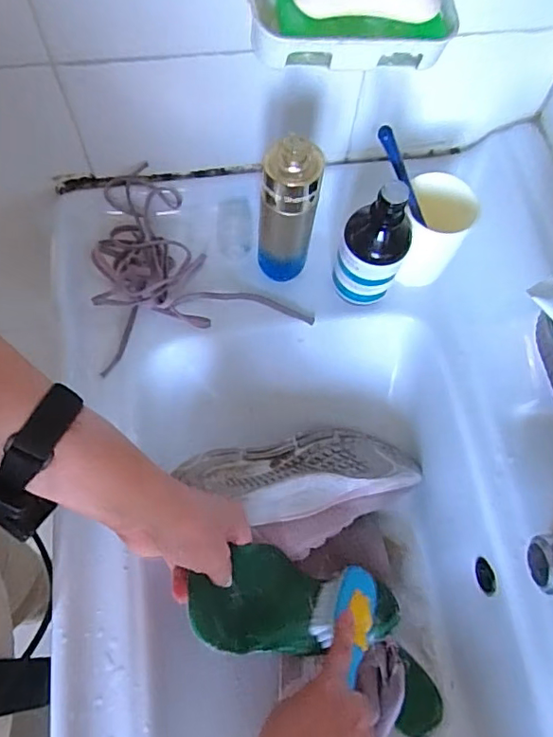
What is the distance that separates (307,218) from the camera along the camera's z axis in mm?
482

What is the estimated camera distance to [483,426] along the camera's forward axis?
1.625 feet

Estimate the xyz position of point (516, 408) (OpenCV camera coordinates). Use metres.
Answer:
(0.211, 0.035, 0.488)

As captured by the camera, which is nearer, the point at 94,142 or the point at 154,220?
the point at 94,142

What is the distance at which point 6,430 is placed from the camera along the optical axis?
315 mm

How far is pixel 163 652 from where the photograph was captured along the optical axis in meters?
0.438

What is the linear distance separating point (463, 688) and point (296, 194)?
46.2 cm

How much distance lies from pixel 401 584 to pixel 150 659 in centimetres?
25.8

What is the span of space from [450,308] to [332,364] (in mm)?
128

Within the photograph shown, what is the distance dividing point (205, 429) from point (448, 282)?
28.4 cm

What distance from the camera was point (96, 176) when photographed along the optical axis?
0.526 meters

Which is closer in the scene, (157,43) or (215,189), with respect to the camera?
(157,43)

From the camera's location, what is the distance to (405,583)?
1.816 feet

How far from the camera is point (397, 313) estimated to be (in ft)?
1.765

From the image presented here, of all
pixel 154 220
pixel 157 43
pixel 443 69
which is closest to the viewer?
pixel 157 43

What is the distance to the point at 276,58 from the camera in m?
0.331

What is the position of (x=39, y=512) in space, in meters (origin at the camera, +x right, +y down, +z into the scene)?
(-0.155, 0.094, 0.356)

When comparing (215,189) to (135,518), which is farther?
(215,189)

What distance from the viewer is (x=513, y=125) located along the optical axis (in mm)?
527

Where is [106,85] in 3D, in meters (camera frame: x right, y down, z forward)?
(-0.137, -0.228, 0.439)

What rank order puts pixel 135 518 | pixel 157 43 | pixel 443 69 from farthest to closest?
pixel 443 69 → pixel 157 43 → pixel 135 518

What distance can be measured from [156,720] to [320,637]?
0.146m

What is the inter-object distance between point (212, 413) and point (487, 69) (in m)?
0.396
